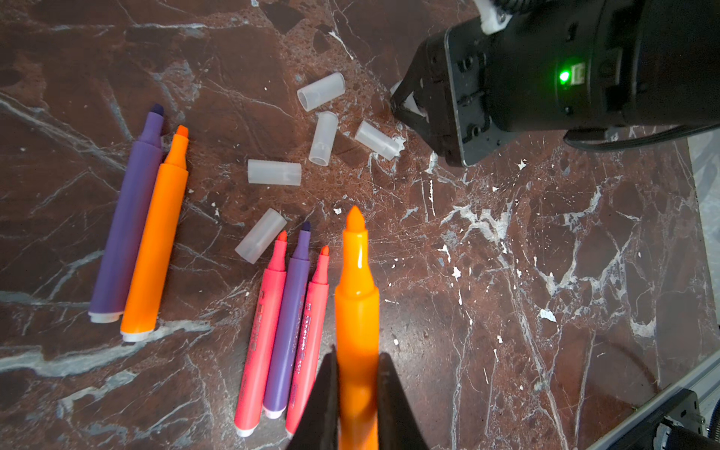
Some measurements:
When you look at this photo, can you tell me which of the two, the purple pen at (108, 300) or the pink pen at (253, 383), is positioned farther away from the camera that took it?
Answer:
pink pen
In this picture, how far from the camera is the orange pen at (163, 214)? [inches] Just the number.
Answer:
6.0
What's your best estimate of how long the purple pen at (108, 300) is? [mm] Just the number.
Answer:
127
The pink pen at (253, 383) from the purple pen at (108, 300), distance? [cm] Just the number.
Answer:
9.3
